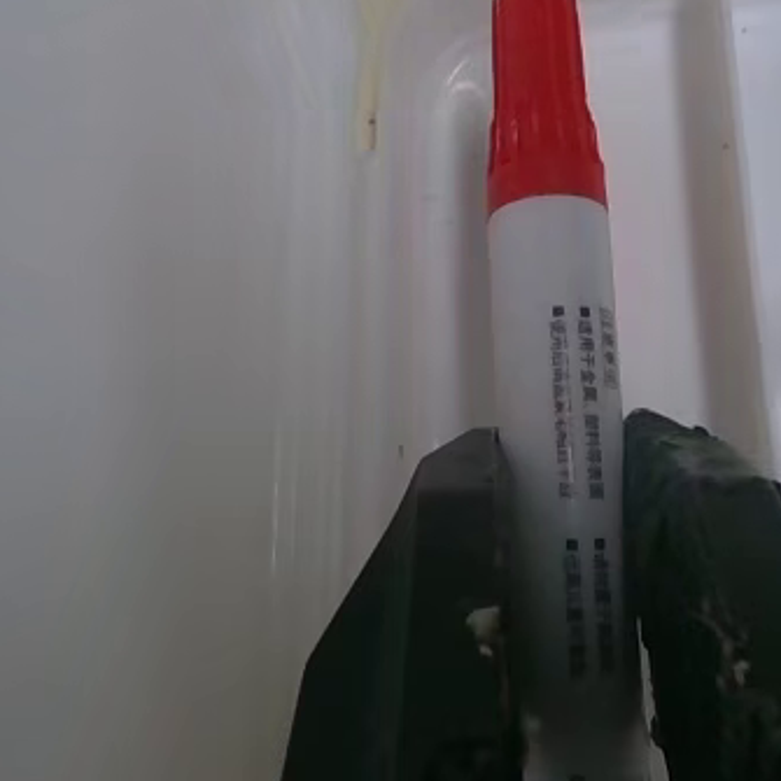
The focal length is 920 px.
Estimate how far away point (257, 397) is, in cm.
12.5
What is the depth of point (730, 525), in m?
0.071
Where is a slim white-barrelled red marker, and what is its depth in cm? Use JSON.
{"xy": [551, 301], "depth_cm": 9.5}
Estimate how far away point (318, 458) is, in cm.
12.2
